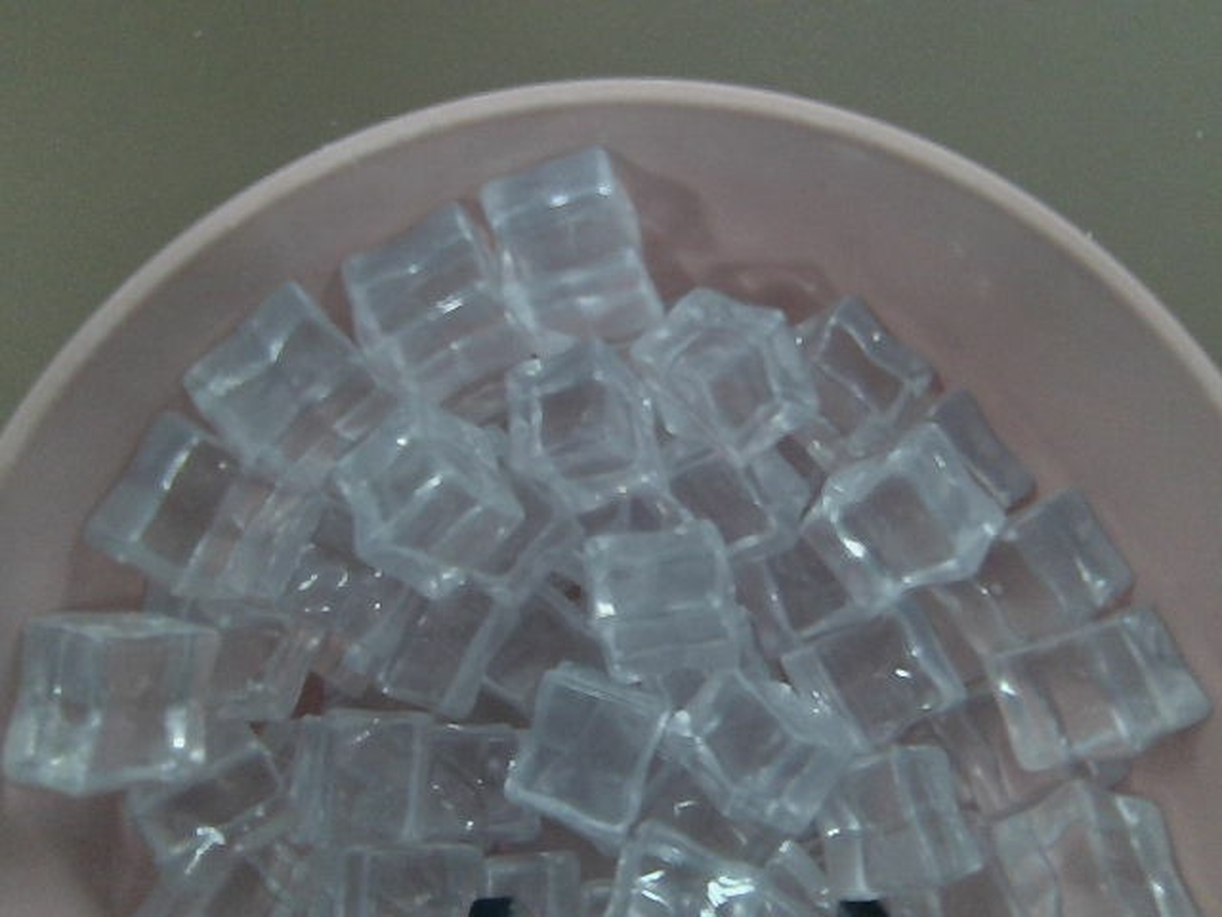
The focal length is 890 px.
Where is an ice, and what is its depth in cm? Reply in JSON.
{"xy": [111, 688], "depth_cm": 13.0}
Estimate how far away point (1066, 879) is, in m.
0.160
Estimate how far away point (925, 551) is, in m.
0.154
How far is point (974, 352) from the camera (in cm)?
15.3
